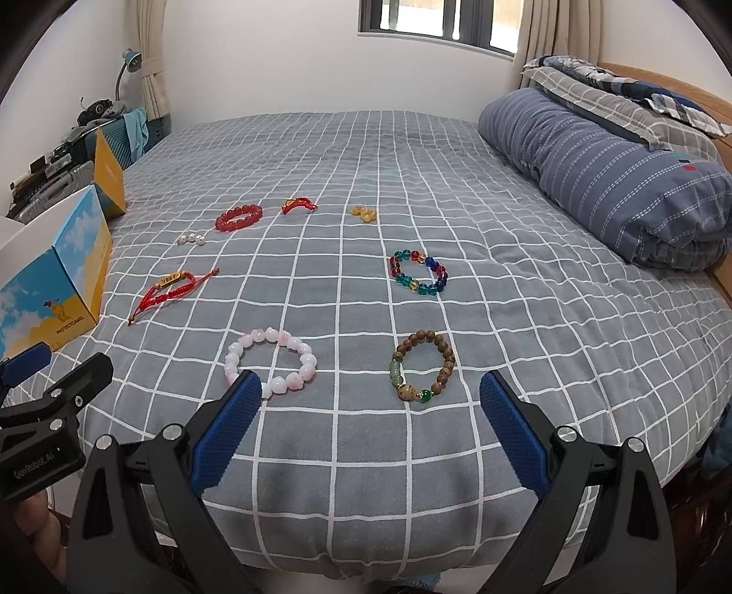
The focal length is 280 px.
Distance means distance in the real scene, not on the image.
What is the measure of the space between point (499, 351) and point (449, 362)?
56mm

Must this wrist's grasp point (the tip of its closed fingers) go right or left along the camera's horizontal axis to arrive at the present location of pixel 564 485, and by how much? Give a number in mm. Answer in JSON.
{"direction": "right", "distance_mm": 45}

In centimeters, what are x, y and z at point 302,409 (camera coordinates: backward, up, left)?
(-17.9, -7.6, 5.0)

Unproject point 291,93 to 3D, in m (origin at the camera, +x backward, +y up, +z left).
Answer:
(-0.975, 0.912, 0.369)

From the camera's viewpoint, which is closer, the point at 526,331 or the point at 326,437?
the point at 326,437

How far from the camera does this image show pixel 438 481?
148 mm

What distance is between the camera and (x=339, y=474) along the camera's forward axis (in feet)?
0.487

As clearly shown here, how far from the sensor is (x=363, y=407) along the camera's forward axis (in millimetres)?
186

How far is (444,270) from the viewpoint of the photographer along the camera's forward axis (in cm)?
30.3

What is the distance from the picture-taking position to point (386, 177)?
0.565m

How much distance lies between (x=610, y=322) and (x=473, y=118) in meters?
1.181

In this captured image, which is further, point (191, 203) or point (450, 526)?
point (191, 203)

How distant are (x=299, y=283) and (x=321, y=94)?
3.743 feet

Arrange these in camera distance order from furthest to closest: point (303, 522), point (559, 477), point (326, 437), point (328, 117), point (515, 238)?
point (328, 117), point (515, 238), point (326, 437), point (303, 522), point (559, 477)

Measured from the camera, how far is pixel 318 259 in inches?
12.17

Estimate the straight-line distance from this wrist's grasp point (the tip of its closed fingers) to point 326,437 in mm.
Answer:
73

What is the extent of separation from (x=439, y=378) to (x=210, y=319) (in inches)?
8.29

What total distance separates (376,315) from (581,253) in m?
0.343

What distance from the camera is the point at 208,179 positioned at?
0.557m

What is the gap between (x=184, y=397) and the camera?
0.555ft

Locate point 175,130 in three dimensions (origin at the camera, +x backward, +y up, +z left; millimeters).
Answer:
(-1003, 879, 1044)

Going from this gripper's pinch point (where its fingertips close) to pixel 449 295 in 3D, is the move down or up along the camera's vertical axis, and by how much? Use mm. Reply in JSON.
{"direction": "up", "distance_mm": 39}

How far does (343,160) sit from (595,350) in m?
0.666

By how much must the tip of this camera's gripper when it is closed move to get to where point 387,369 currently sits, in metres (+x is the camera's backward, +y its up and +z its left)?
(-0.085, -0.019, -0.009)

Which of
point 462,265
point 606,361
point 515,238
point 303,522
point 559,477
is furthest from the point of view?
point 515,238

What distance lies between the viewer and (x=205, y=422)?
0.071m
